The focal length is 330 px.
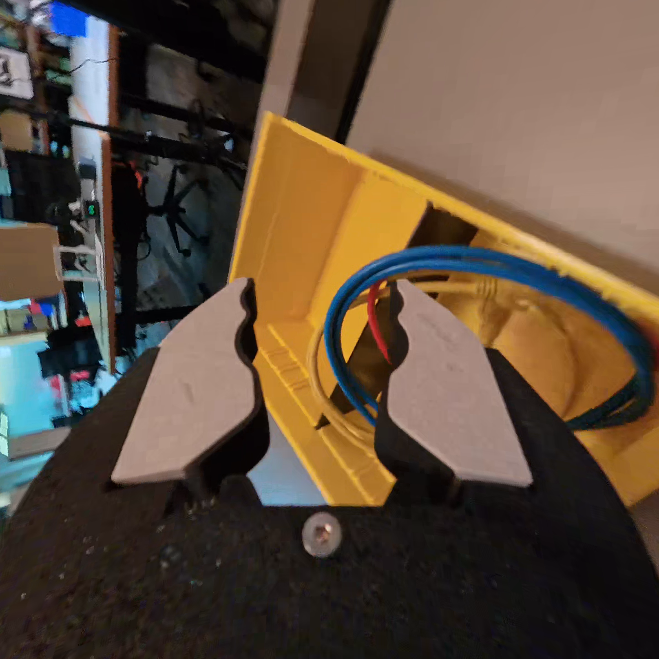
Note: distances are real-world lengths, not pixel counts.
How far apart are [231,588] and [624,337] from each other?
0.567 feet

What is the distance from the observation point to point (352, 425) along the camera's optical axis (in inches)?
10.25

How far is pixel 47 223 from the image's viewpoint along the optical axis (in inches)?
61.08

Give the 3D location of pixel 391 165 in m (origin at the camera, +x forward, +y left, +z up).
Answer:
(0.276, -0.053, 0.143)

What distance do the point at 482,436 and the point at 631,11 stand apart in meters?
0.239

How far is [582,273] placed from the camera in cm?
11.2

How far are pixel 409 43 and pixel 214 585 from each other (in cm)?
33.9

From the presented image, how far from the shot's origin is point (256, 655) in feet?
0.135

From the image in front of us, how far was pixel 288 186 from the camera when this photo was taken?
0.895ft

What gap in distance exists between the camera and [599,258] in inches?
7.33

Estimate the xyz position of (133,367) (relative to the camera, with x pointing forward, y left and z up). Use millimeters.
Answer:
(84, 50, -9)

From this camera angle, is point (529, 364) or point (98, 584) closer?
point (98, 584)

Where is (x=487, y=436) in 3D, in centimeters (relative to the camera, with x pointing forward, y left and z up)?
(6.9, -3.2, -2.2)

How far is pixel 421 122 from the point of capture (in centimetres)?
25.0

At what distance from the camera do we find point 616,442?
7.34 inches

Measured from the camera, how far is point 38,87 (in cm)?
221.6

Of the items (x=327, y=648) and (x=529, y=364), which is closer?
(x=327, y=648)

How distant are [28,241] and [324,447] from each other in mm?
1629

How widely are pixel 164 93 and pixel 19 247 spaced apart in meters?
1.984

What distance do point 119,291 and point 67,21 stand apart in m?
1.072
